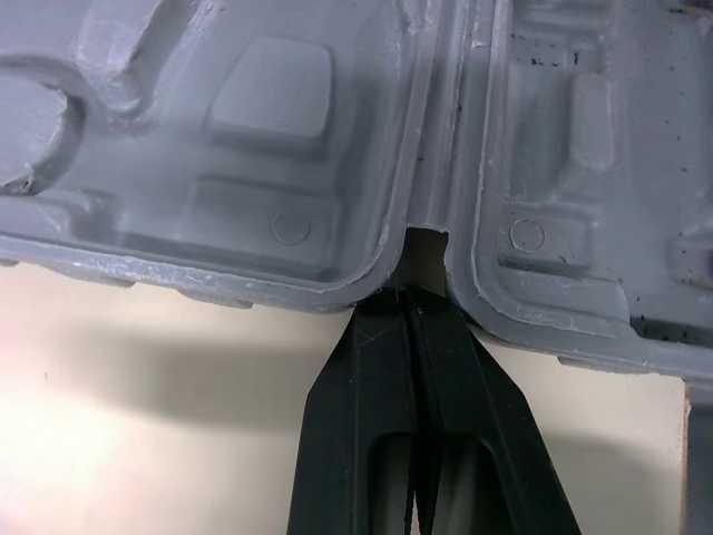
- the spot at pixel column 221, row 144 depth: 10cm
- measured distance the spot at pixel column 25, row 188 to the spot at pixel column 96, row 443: 6cm
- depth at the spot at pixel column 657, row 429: 9cm
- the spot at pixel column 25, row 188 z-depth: 9cm
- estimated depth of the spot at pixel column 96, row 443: 9cm
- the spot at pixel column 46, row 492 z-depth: 9cm
